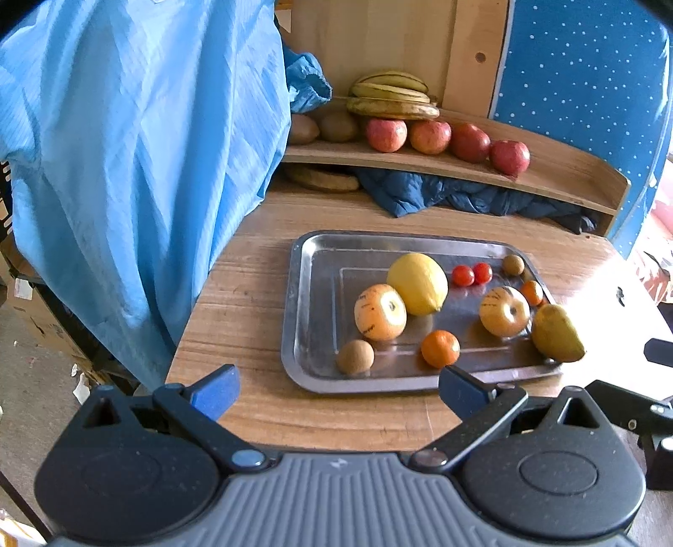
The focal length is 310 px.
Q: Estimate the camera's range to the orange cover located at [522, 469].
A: Orange cover not visible.
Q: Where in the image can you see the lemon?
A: [417, 283]
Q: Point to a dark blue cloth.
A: [462, 195]
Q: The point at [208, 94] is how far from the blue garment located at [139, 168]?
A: Around 4.2 inches.
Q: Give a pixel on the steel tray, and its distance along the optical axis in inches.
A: [309, 294], 12.4 inches
